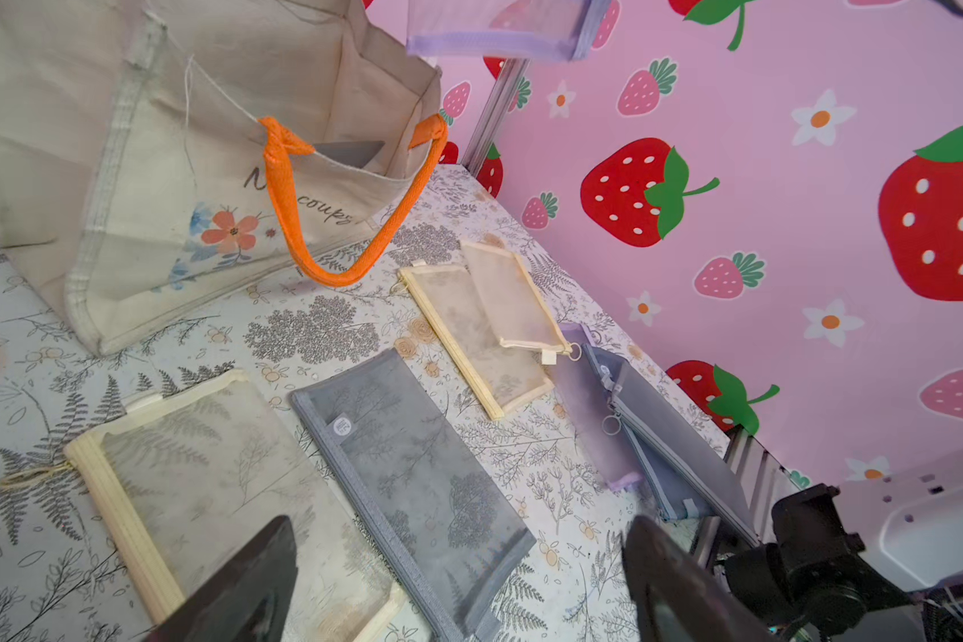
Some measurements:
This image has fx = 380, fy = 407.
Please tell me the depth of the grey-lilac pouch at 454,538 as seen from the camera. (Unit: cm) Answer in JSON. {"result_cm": 32.8}
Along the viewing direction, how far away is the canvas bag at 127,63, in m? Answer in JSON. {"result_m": 0.194}
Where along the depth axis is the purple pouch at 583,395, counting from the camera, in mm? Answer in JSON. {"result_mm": 495}
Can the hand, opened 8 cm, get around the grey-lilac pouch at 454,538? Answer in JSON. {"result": false}
